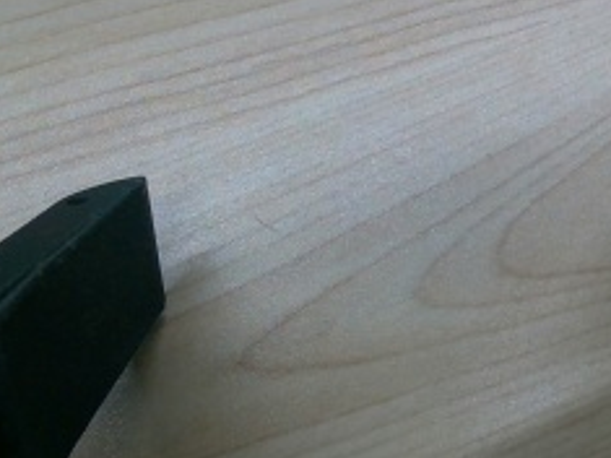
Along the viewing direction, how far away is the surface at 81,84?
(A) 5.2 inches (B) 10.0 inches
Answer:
(A)
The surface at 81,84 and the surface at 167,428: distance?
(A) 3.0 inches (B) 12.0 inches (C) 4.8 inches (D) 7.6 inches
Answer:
(A)
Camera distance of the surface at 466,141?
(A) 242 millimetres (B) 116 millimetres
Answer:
(B)
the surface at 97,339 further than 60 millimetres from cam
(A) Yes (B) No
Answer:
(A)
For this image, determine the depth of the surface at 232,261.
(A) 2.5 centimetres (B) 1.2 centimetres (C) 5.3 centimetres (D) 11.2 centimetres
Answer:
(D)
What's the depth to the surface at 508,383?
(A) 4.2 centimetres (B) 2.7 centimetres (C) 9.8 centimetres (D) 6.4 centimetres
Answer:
(C)
